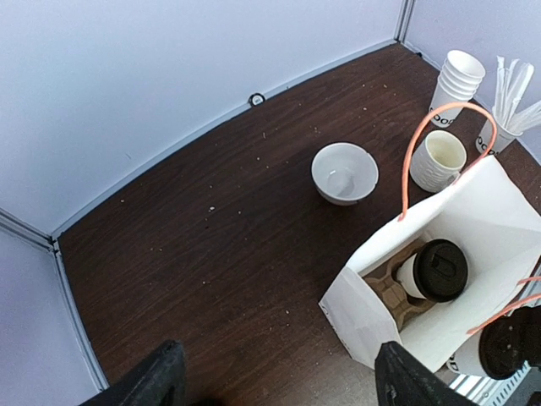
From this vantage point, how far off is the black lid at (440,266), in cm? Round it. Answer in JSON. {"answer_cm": 34}
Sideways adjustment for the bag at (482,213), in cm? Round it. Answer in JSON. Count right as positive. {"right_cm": 24}
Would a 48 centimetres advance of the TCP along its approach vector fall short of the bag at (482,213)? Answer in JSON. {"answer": false}
